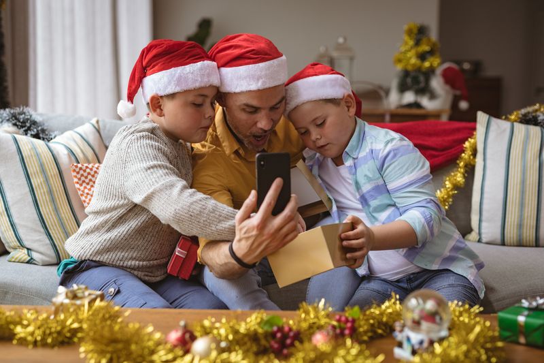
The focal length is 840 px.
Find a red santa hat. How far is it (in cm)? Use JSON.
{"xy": [168, 71], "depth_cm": 213.1}
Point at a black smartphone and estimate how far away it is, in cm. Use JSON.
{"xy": [270, 174], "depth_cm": 185.8}
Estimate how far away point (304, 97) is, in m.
2.245
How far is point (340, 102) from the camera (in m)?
2.288
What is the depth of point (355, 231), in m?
1.968
